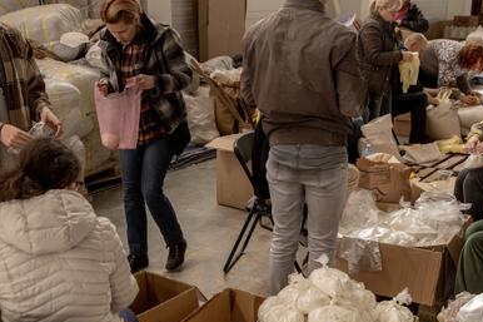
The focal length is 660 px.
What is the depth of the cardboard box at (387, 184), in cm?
370.9
